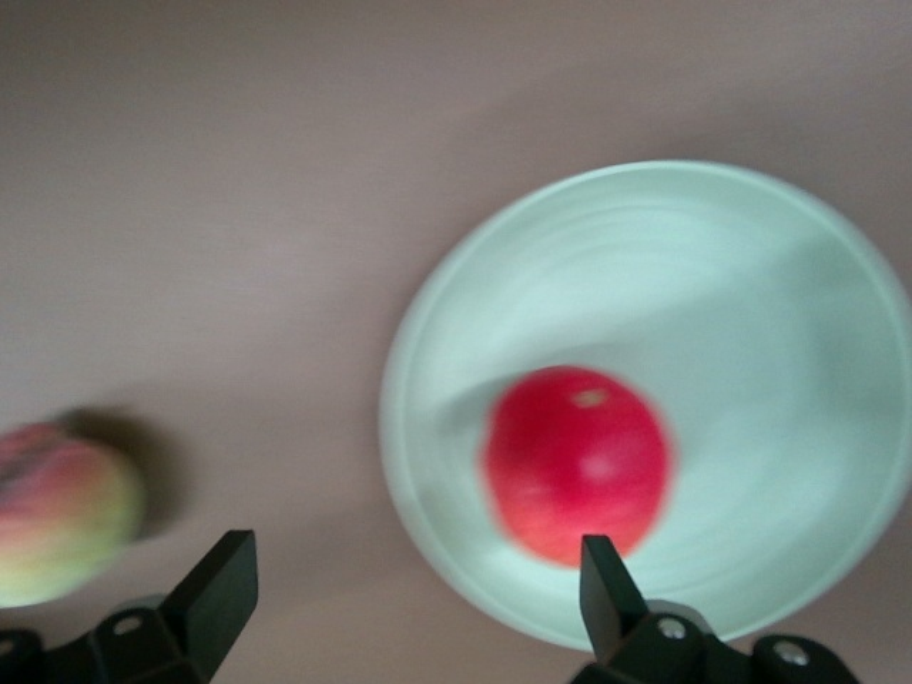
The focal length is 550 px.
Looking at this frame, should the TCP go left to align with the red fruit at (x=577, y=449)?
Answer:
Nope.
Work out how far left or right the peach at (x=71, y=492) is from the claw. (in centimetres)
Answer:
15 to the left
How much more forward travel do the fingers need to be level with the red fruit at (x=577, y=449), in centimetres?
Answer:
5
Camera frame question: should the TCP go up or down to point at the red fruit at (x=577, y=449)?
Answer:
up
